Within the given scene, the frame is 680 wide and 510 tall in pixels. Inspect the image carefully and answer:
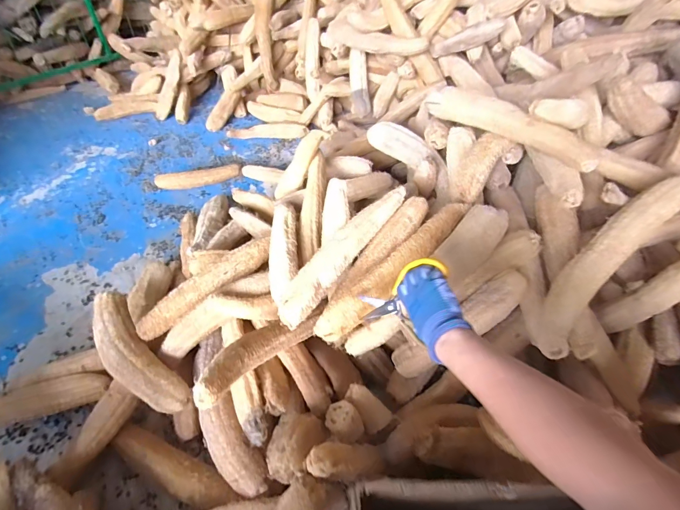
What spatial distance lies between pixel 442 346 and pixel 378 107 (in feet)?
4.799

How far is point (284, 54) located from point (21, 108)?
1.529 m

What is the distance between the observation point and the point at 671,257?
76.1cm

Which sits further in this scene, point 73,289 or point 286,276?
point 73,289

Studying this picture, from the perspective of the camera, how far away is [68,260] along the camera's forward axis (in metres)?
1.186

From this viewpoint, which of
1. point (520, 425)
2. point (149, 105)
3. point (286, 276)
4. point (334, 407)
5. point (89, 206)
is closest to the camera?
point (520, 425)

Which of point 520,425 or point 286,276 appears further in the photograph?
point 286,276

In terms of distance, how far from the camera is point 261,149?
1743mm

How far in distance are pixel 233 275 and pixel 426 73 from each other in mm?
1203

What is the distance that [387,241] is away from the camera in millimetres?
773

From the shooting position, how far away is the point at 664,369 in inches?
34.68

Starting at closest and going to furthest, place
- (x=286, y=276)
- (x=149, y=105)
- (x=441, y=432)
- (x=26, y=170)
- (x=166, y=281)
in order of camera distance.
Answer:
(x=441, y=432) → (x=286, y=276) → (x=166, y=281) → (x=26, y=170) → (x=149, y=105)

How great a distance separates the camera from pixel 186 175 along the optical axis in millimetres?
1467

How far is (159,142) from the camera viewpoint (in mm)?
1770

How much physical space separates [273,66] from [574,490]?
2.220 m

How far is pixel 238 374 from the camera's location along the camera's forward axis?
58.8cm

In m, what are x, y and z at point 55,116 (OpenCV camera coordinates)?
(-1.542, -0.749, 1.912)

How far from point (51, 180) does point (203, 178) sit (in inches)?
25.72

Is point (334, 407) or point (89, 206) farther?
point (89, 206)

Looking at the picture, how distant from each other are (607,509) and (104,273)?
1.320m

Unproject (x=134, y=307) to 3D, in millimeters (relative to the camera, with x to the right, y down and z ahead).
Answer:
(-566, 145, 973)

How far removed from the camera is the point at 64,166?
62.12 inches

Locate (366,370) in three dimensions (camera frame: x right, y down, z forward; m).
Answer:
(0.066, 0.282, 0.866)
